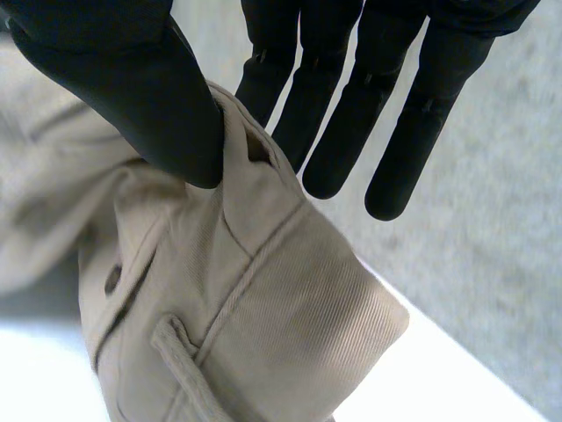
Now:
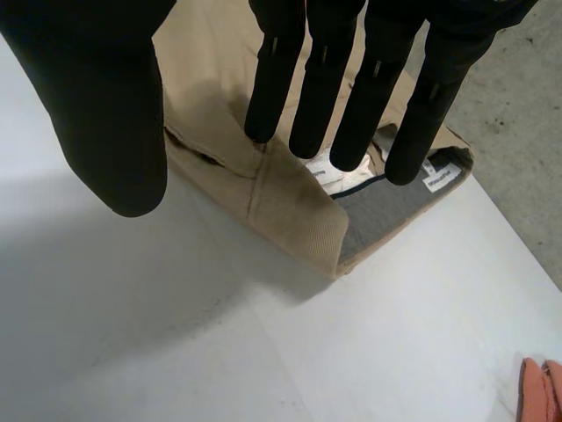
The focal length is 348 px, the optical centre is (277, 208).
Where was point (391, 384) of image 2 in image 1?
out of view
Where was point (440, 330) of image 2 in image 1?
out of view
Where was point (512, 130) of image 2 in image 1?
[405, 245]
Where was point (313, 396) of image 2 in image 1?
out of view
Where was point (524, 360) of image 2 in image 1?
out of view
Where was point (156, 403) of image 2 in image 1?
out of view
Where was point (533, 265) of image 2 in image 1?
[456, 355]
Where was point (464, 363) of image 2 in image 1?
out of view
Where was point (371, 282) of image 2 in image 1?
out of view
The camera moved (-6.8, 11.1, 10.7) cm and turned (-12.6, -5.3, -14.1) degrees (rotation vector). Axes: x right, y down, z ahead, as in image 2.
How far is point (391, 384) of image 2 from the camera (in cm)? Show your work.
Match in image 1: out of view, so can't triangulate
Depth by eye ~ 18.2 cm
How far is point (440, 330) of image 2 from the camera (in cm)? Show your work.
Match in image 1: out of view, so can't triangulate
Depth by eye ~ 23.8 cm
